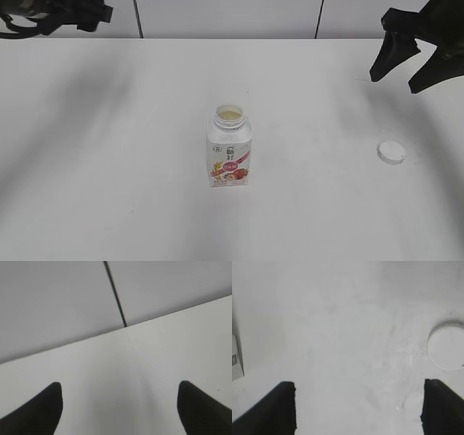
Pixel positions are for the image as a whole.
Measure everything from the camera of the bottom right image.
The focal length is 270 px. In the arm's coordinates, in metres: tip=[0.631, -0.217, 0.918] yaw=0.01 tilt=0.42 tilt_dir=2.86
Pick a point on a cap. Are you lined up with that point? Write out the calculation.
Cap: at (452, 348)
Spot straight below the gripper: (417, 327)
Offset right in the picture ≈ 0.032 m
Offset up in the picture ≈ -0.015 m
Picture right, in the arm's axes = (cos(yaw), sin(yaw)) = (cos(0.01), sin(0.01)) = (1.000, 0.010)
Picture up, in the arm's axes = (-sin(yaw), cos(yaw)) = (-0.010, 1.000)
Move = offset right × picture right + offset up × picture up = 0.032 × (1.000, 0.010) + (-0.015) × (-0.010, 1.000) = (0.032, -0.015) m
Goal = tip + move = (0.631, -0.217) + (0.032, -0.015) = (0.663, -0.232) m
Length of the move = √(0.032² + (-0.015)²) = 0.035 m
Lined up (within 0.02 m)? 0.035 ≥ 0.02, so no
